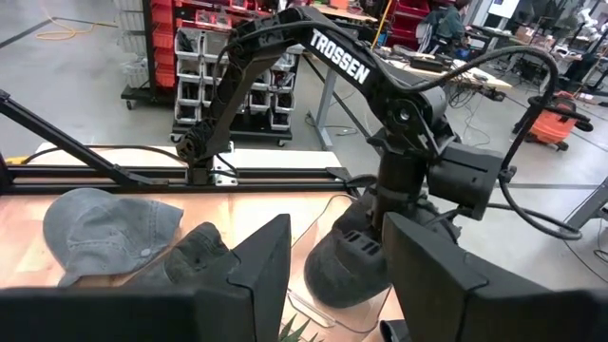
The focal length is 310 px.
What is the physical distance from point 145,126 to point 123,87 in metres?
0.718

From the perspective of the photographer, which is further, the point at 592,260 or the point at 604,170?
the point at 604,170

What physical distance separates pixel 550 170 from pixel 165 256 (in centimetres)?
391.2

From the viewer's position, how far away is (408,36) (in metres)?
4.689

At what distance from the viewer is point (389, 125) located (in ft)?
1.136

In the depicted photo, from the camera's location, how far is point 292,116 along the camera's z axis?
300.8 cm

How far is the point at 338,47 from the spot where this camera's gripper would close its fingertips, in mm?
307

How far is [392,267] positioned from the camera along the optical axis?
9.3cm

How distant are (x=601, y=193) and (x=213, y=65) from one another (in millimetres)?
2904

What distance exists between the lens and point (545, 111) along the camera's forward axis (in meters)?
3.591

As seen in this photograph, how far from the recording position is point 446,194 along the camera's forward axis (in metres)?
0.338

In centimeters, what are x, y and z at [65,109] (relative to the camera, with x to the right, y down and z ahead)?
(-178.7, -47.4, 224.2)

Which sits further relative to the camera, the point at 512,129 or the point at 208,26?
the point at 512,129

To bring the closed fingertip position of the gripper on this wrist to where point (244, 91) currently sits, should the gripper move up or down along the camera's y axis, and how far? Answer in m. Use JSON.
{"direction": "up", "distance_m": 0.157}

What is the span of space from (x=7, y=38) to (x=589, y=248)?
5497 millimetres

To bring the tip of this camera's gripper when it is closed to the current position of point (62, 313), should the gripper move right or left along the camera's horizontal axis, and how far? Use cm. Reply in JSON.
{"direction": "left", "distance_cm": 3.8}

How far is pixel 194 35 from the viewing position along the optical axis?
6.649ft

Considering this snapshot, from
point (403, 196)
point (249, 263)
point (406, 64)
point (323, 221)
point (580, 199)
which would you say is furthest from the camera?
point (580, 199)

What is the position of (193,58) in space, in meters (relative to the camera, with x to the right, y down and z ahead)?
(-0.749, -0.770, 2.032)

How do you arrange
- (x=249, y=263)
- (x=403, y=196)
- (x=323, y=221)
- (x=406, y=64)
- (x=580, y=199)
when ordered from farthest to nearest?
(x=580, y=199) → (x=406, y=64) → (x=323, y=221) → (x=403, y=196) → (x=249, y=263)

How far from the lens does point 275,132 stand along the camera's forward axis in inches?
97.39

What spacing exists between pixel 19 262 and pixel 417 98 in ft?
2.088

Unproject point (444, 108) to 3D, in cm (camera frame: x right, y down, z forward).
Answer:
(16.2, -7.5, 35.4)

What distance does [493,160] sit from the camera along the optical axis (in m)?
0.317

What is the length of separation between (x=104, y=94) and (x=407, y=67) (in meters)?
2.501

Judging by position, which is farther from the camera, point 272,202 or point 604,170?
point 604,170

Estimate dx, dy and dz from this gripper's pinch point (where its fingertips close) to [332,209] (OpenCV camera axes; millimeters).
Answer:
(54, 68, 623)
